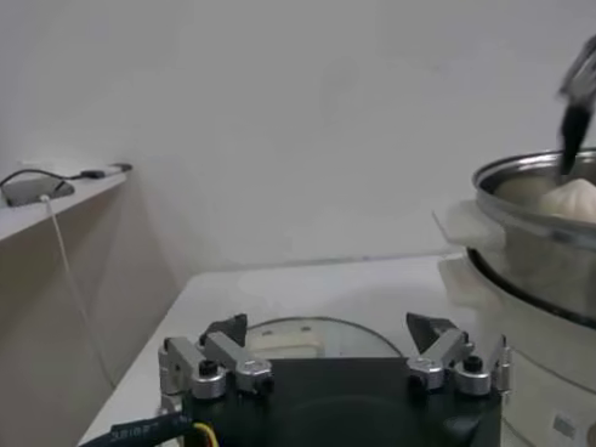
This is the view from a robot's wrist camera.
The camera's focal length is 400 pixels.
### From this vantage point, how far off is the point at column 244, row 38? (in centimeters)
65.3

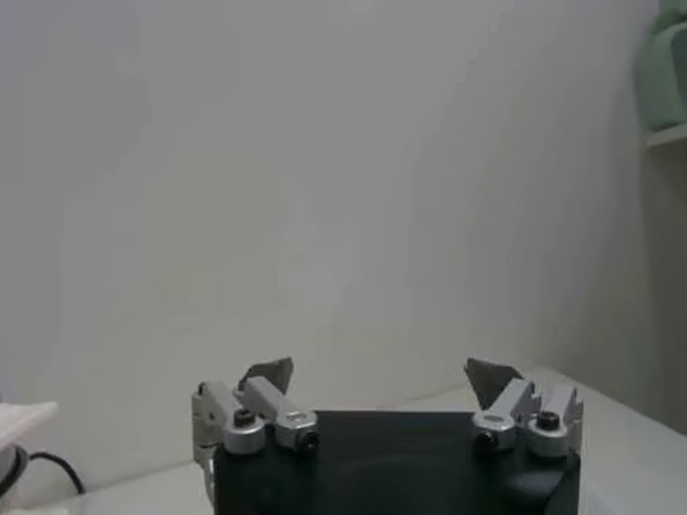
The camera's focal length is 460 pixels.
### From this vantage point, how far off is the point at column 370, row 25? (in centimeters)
62.8

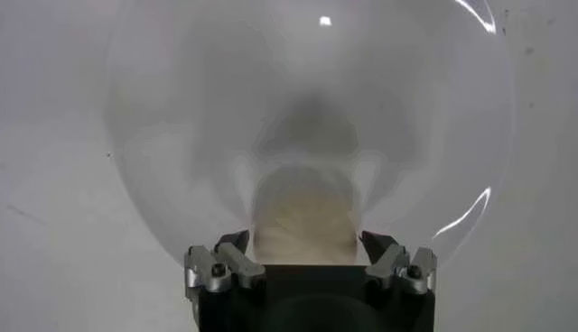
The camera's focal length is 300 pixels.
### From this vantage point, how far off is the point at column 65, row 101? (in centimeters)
22.7

